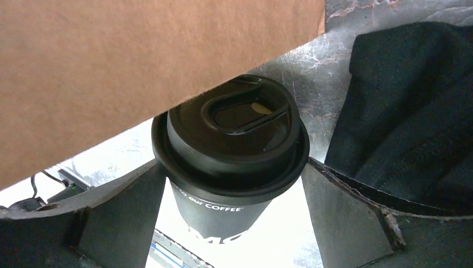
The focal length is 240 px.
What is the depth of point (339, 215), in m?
0.094
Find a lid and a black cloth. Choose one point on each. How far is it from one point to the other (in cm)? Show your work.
Lid: at (233, 128), depth ≈ 11.9 cm
Black cloth: at (401, 143), depth ≈ 11.6 cm
Offset across the image ≈ 8.2 cm
Depth offset = 11.9 − 11.6 = 0.3 cm
Straight-line distance = √(offset across the image² + depth offset²) = √(8.2² + 0.3²) = 8.2 cm
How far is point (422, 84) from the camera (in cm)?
10.5
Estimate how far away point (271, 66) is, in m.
0.160
